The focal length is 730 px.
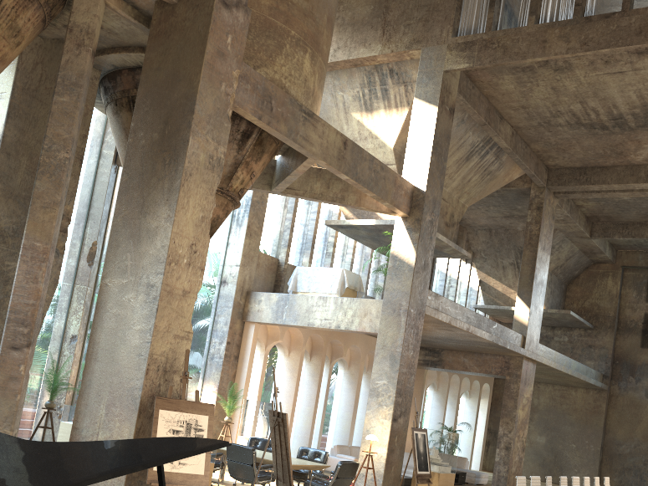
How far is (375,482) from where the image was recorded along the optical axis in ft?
44.3

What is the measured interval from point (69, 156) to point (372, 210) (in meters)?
7.06

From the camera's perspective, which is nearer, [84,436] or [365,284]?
[84,436]

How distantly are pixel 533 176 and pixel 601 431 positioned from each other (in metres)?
12.0

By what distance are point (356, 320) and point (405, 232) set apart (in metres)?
2.14

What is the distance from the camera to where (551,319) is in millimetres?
27706

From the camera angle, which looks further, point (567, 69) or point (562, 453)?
point (562, 453)

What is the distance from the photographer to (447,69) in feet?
50.5

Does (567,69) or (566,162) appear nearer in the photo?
(567,69)

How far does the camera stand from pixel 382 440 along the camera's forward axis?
13.9 metres

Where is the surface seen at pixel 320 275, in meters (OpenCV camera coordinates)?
(-0.07, 0.77, 17.12)

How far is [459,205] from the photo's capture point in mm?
20538

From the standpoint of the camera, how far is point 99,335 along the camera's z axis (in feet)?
29.0

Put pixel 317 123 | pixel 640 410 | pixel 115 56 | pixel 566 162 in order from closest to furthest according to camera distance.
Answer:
pixel 115 56, pixel 317 123, pixel 566 162, pixel 640 410

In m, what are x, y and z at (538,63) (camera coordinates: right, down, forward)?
(4.46, -3.71, 15.66)

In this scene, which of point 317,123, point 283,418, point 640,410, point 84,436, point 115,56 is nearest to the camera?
point 84,436

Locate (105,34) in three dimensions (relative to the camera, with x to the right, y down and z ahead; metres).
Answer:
(-3.12, -2.96, 11.04)

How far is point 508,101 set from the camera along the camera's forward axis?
57.8 ft

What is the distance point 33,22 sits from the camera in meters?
9.51

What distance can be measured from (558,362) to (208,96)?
17.4 metres

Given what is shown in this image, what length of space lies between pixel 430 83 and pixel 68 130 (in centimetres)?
849

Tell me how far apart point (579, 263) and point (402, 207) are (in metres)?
16.1

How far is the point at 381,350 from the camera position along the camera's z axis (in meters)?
14.5
